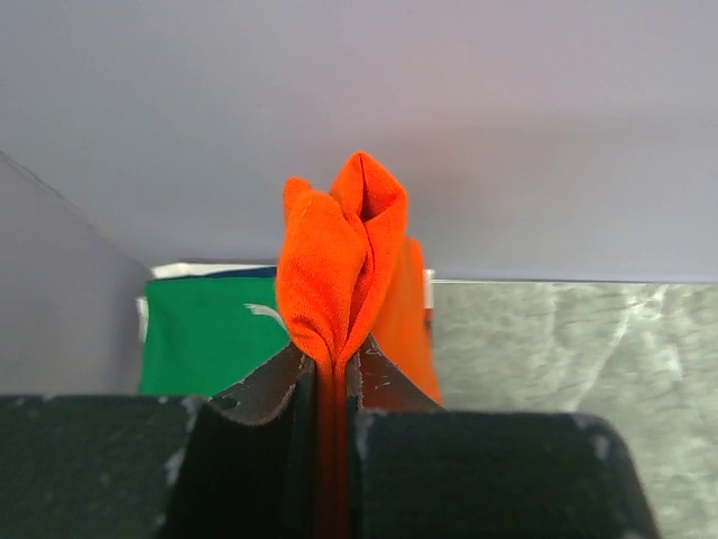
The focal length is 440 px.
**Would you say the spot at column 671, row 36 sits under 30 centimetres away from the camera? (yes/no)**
Yes.

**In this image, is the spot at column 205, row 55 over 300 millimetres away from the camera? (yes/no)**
No.

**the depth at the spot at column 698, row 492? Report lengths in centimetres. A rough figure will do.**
Approximately 35 centimetres.

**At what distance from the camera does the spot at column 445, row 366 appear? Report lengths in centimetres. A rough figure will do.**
Approximately 40 centimetres.

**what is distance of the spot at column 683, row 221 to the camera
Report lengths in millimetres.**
Approximately 300 millimetres.

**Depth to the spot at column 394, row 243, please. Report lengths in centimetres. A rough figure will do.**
Approximately 13 centimetres.

